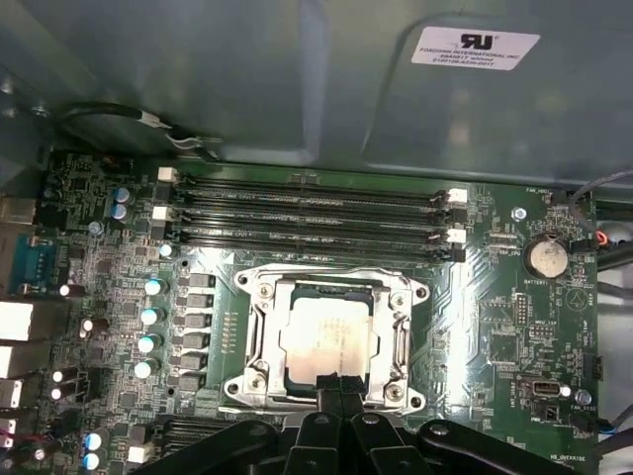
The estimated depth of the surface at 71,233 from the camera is 212 mm.
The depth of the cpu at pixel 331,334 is 199 mm.
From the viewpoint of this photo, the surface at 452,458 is 101 mm away.
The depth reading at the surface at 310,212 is 212 mm.
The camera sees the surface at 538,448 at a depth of 202 mm.
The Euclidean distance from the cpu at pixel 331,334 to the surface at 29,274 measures 159 mm.
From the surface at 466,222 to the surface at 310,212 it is 81 mm.
